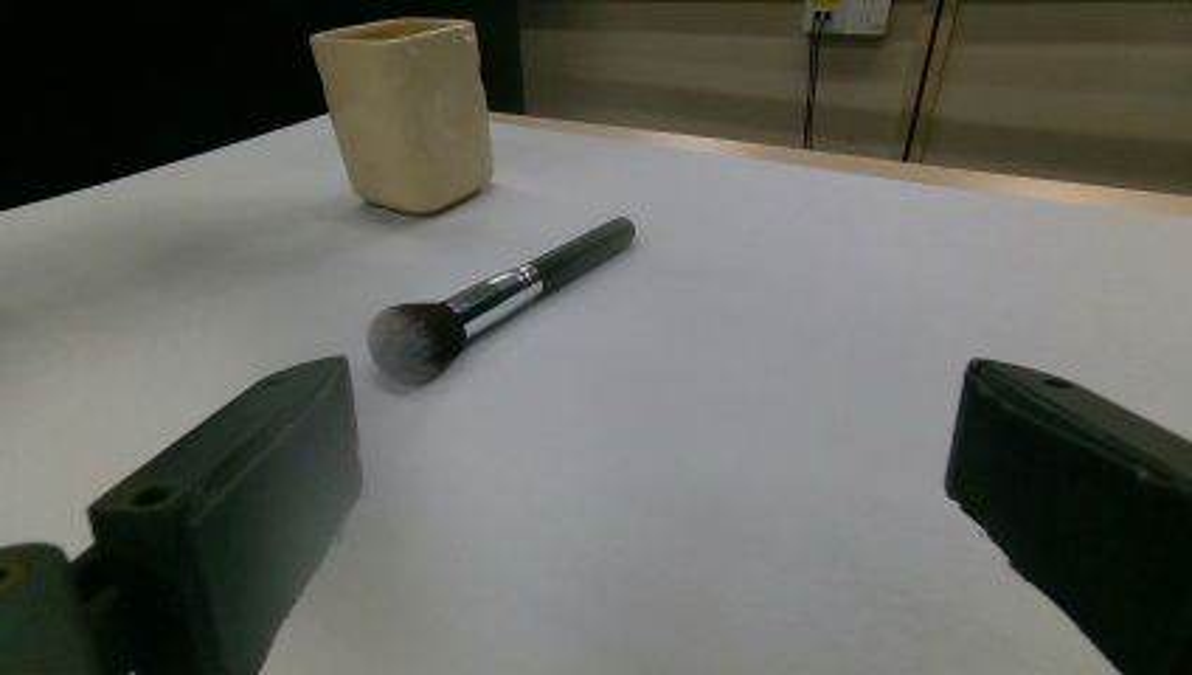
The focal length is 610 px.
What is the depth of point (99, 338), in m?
0.302
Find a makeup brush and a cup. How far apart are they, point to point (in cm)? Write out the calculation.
Makeup brush: pixel (420, 333), depth: about 25.1 cm
Cup: pixel (400, 63), depth: about 34.7 cm
Offset in the image plane: about 16.0 cm
Depth offset = 34.7 - 25.1 = 9.6 cm
Total distance = sqrt(offset in the image plane^2 + depth offset^2) = sqrt(16.0^2 + 9.6^2) = 18.7 cm
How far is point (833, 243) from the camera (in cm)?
34.0
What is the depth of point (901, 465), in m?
0.205
